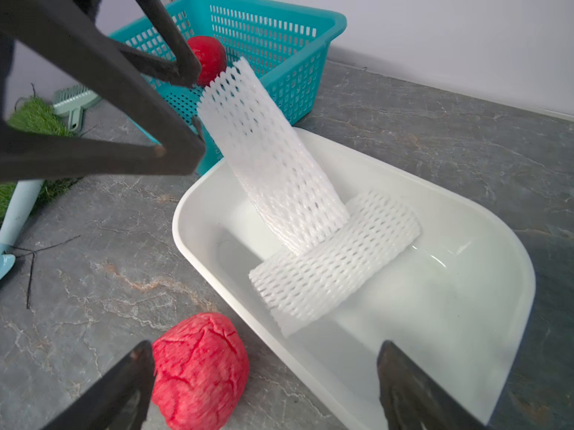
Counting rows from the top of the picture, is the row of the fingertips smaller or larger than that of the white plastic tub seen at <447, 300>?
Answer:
larger
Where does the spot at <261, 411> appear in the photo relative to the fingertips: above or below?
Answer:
below
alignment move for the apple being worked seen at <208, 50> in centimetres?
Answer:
9.0 centimetres left, 13.0 centimetres up
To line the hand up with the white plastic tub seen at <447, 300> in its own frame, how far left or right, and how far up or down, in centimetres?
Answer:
14.6 centimetres right, 5.8 centimetres down
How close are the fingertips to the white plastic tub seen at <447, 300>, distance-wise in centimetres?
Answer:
18.0 centimetres
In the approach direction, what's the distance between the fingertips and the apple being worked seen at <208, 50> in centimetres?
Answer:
39.3 centimetres
